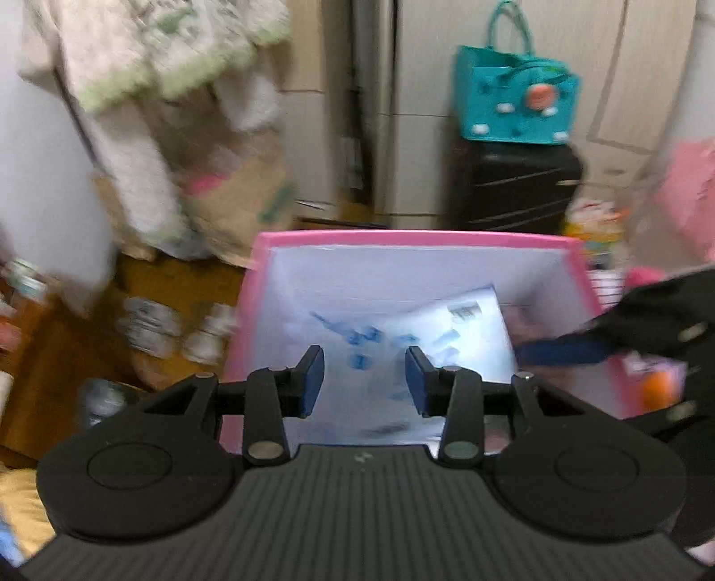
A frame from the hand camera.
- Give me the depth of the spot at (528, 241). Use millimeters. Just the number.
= 195
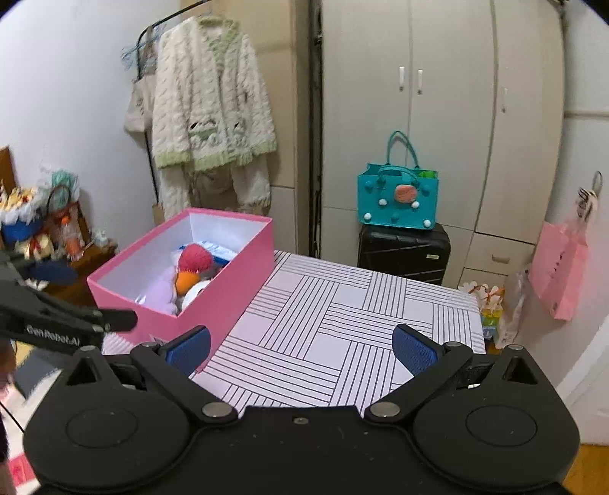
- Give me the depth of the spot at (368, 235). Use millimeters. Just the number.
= 1025
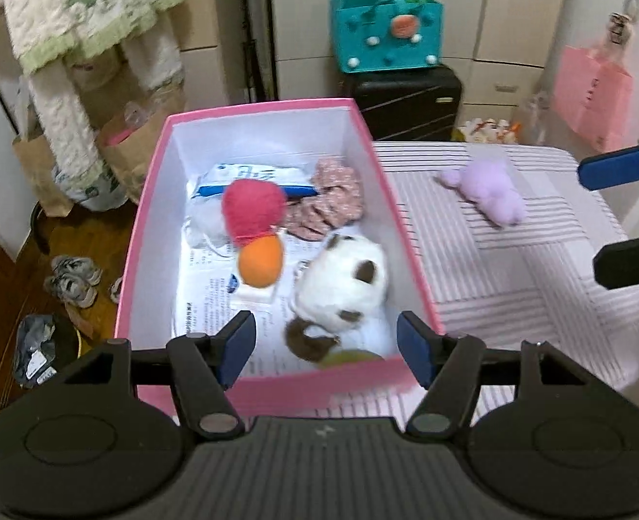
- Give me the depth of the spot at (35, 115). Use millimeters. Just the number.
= 872
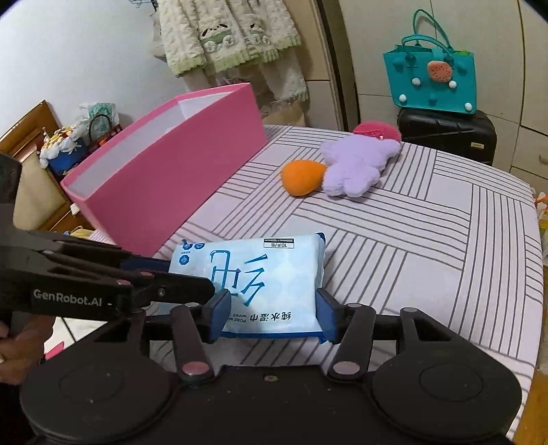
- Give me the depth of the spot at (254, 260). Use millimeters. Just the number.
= 164
